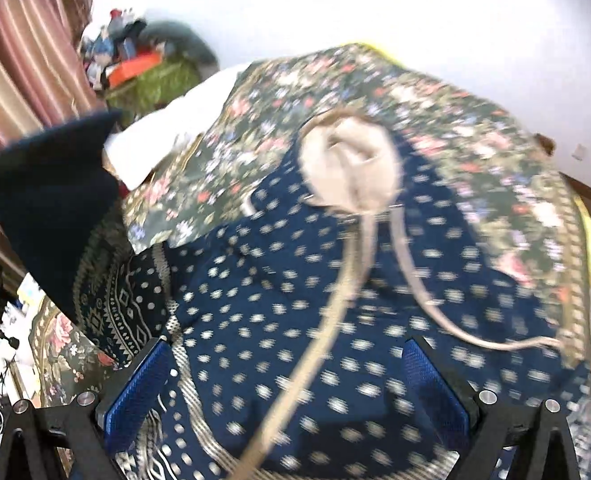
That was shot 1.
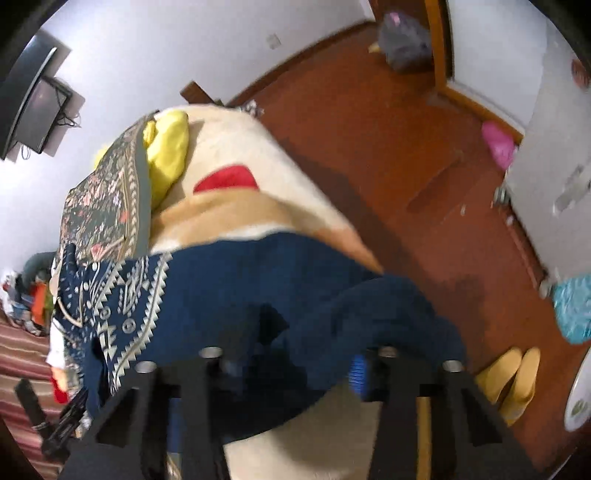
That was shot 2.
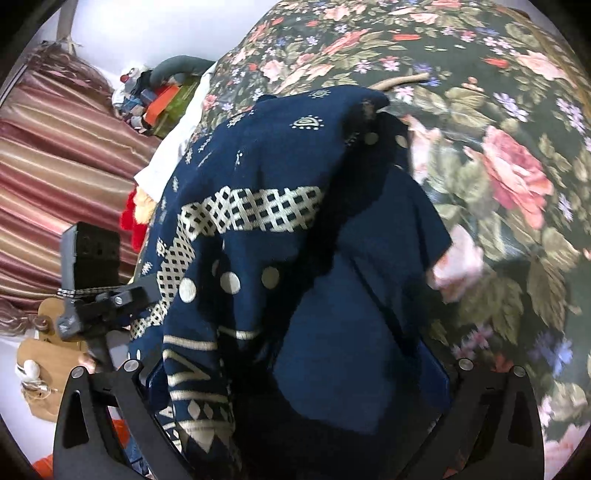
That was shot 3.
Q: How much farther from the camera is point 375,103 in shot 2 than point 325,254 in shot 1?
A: 57.4 cm
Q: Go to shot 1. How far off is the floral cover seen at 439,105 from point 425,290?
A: 42.5 cm
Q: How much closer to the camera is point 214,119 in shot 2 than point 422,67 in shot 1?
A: 66.2 cm
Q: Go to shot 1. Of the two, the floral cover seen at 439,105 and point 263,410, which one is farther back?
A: the floral cover seen at 439,105
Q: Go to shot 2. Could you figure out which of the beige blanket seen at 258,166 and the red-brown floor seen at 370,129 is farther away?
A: the red-brown floor
